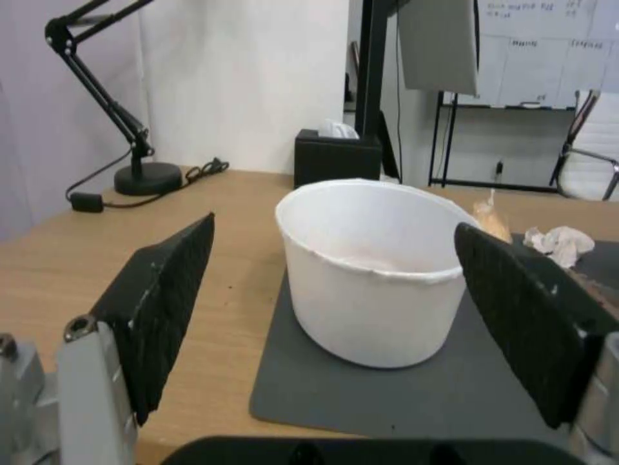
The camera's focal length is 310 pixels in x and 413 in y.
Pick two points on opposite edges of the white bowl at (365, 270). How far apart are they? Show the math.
True size ~ 21.8 cm
Edge pixels: (347, 359), (383, 183)
Size in pixels = sqrt((383 - 347)**2 + (359 - 183)**2) = 180 px
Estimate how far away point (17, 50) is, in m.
0.797
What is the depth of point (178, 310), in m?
0.097
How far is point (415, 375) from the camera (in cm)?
30.3
